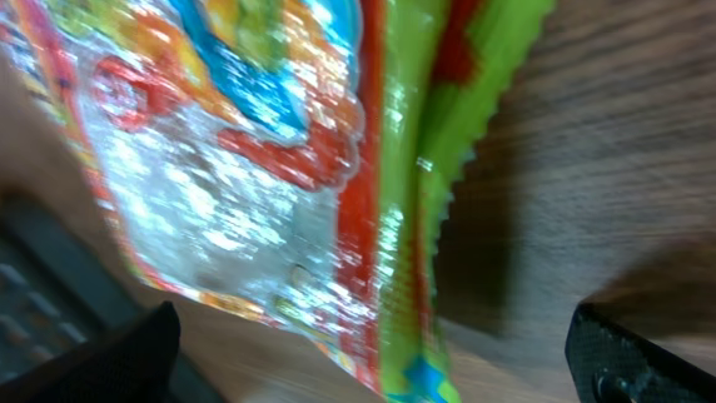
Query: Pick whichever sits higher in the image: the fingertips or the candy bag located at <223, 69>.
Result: The candy bag located at <223, 69>.
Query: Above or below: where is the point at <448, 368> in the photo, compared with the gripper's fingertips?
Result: Below.
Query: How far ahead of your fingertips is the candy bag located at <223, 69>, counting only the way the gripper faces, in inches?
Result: 0.2 in.
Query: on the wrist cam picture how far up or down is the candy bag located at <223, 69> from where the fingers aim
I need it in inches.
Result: 2.3 in up.
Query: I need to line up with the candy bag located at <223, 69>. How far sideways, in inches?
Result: 1.1 in left.
